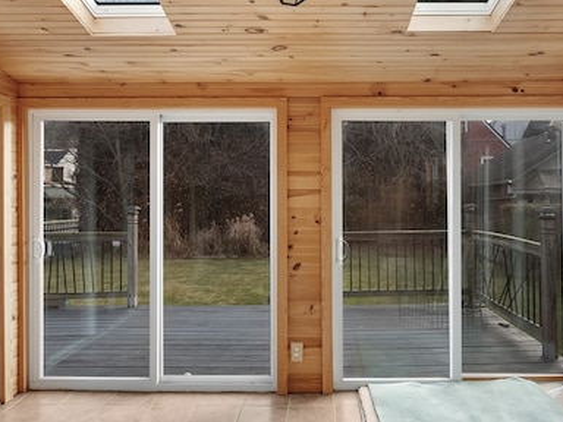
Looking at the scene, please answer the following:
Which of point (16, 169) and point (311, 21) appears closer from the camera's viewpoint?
point (311, 21)

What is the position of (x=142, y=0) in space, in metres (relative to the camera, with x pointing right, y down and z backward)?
(-0.76, -1.16, -2.98)

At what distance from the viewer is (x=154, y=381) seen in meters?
3.75

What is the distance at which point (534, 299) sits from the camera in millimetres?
3607

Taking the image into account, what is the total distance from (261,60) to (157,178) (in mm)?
1090

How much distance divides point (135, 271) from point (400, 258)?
182cm

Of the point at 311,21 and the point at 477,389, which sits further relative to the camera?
the point at 477,389

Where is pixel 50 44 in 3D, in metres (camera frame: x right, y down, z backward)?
(-1.33, -0.96, -3.17)

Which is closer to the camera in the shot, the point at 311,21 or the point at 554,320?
the point at 311,21

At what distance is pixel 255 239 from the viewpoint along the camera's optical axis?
3.74 meters

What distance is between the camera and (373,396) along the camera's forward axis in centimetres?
337

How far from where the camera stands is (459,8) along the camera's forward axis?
9.55 ft

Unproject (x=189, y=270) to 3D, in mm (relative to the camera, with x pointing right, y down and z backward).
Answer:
(-626, 407, -3776)

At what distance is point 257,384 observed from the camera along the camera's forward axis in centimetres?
369

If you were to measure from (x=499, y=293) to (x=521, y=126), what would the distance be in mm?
1151

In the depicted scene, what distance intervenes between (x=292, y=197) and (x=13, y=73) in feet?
6.43

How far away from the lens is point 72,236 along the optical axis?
3.76 m

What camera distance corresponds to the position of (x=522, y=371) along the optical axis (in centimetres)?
364

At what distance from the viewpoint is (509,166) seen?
3568mm

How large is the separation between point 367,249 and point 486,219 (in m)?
0.84

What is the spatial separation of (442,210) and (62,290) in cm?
266
